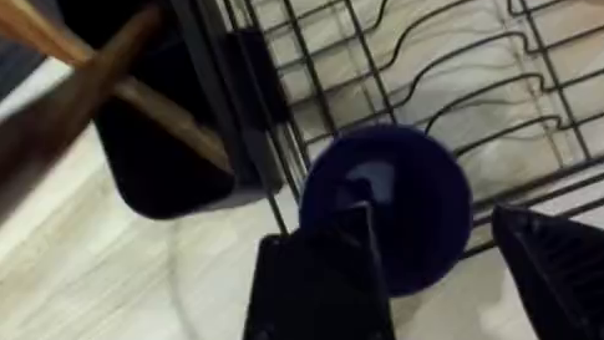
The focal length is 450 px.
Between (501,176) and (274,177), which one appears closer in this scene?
(274,177)

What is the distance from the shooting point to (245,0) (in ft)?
1.076

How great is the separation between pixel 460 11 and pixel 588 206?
0.531 feet

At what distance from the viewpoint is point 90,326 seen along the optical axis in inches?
13.06

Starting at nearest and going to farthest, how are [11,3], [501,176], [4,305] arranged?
[11,3], [501,176], [4,305]

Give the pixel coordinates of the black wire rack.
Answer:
(458, 71)

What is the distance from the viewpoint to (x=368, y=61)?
1.063 feet

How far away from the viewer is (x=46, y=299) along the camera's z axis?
1.106ft

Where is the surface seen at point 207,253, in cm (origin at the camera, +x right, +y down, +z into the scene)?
(-6.7, 6.0, 32.7)

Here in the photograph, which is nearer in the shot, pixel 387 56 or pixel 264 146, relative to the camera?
pixel 264 146

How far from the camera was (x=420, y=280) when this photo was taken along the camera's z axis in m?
0.209

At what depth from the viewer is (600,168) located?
30.1cm

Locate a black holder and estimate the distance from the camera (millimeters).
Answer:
(141, 165), 225 millimeters

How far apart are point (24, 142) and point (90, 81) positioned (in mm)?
49

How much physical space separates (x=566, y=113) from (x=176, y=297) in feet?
0.994

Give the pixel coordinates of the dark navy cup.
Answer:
[390,202]

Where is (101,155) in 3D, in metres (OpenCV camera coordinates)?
(-0.146, -0.011, 0.342)

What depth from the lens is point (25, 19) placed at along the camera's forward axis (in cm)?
18.5

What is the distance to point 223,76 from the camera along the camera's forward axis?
230 millimetres

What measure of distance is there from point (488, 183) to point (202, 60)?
209 millimetres
